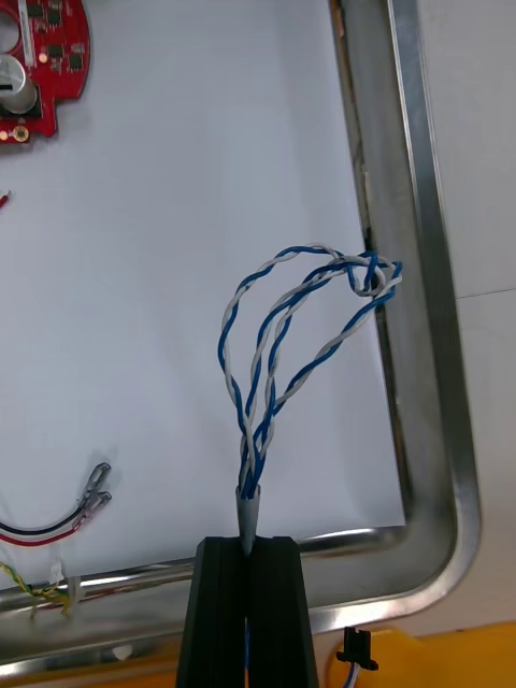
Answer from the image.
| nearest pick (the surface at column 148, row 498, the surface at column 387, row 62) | surface at column 387, row 62 |
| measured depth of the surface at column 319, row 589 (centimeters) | 18.0 |
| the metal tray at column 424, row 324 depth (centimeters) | 16.8 |
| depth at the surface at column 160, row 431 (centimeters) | 19.4 |
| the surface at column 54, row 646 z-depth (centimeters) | 17.5 |
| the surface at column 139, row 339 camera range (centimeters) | 19.1 |
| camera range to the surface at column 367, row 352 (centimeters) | 19.5 |
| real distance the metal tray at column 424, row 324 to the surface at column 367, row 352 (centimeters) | 3.3 |
